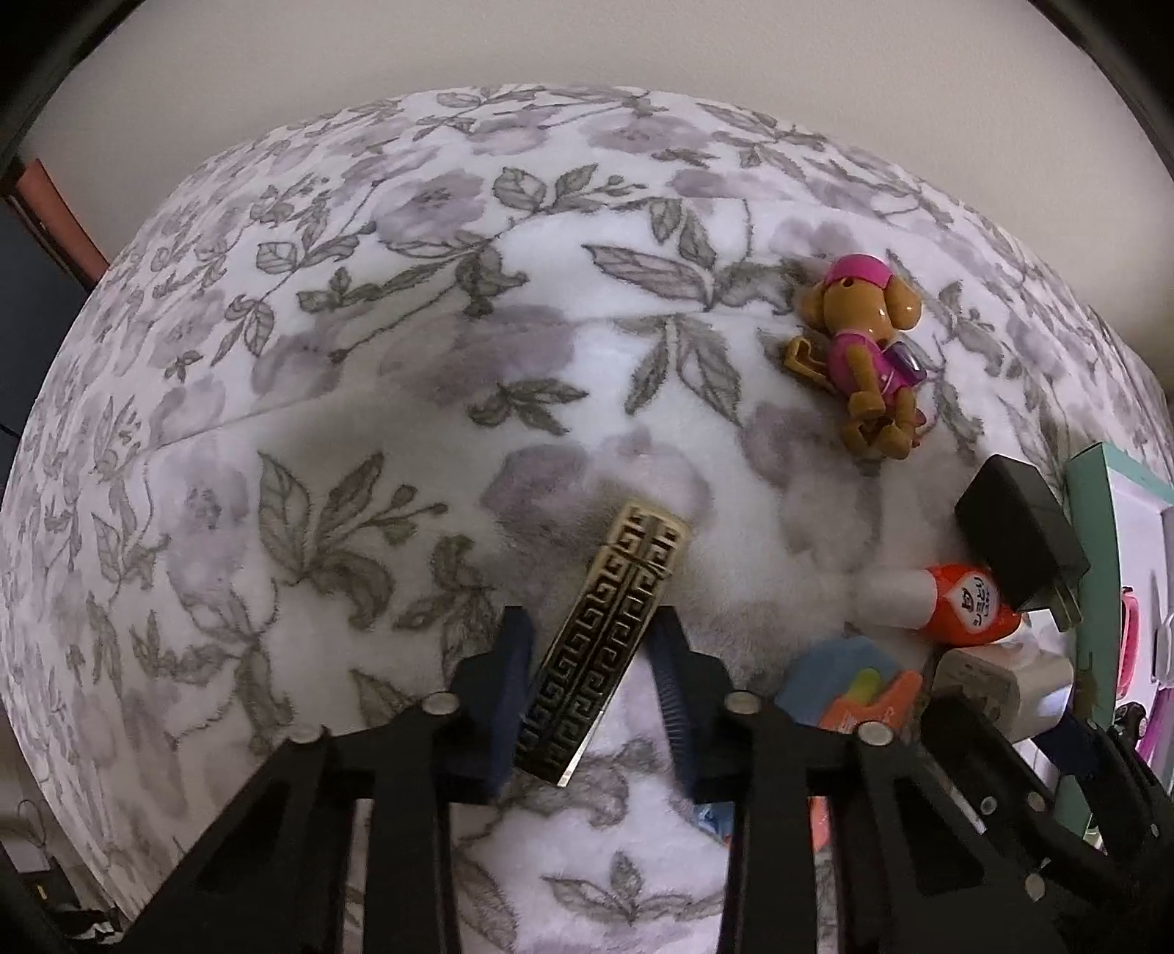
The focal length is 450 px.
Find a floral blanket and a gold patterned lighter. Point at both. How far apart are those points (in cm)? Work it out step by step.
Floral blanket: pixel (360, 402), depth ≈ 14.6 cm
Gold patterned lighter: pixel (588, 657), depth ≈ 11.6 cm
Gap in the image plane ≈ 11.3 cm
Depth gap = 14.6 - 11.6 = 3.0 cm
Total distance = sqrt(gap in the image plane^2 + depth gap^2) = sqrt(11.3^2 + 3.0^2) = 11.7 cm
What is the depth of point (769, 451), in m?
0.140
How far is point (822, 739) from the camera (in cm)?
6.7
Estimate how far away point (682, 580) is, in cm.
12.8
